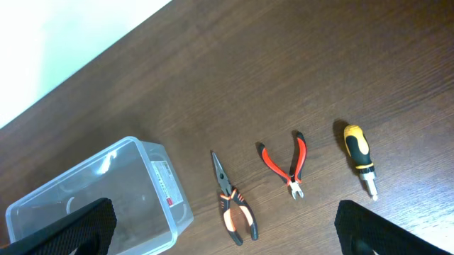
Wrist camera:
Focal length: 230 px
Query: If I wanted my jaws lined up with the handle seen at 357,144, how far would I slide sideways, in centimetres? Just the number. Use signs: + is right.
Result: 19.8
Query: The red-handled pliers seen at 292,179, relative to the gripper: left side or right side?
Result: right
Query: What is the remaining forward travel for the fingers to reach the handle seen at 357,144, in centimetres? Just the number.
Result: 23.2
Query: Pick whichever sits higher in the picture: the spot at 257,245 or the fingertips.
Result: the fingertips
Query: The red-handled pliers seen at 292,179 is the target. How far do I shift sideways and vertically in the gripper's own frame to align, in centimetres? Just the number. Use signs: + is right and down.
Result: [11.2, 17.0]
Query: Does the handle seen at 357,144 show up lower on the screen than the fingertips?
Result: no
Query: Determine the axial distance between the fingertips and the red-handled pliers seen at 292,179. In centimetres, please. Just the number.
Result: 24.3
